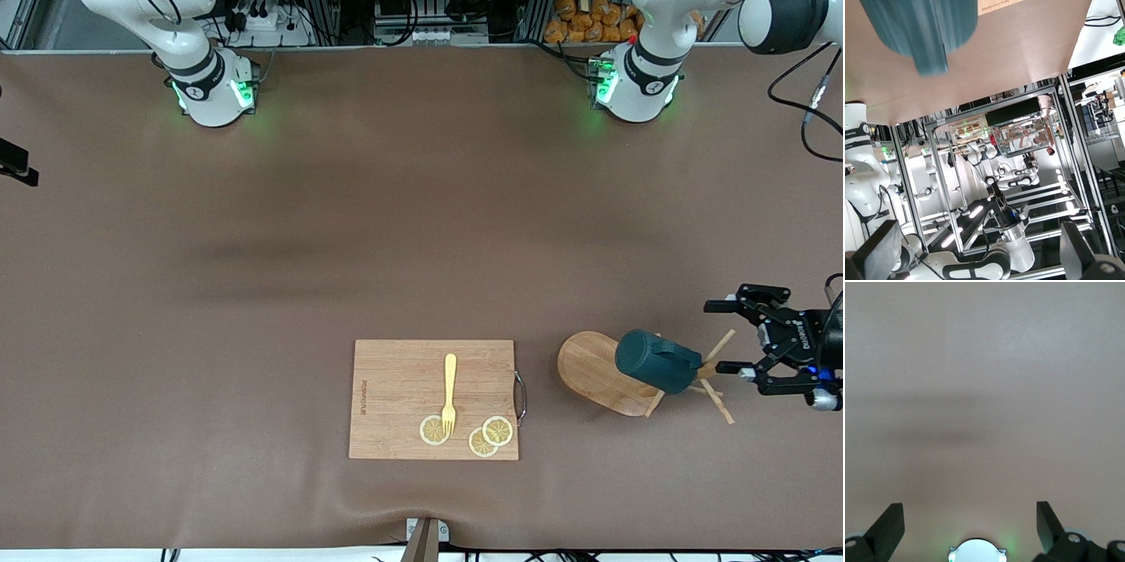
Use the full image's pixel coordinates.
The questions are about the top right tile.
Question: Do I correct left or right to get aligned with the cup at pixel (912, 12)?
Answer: I'd say left.

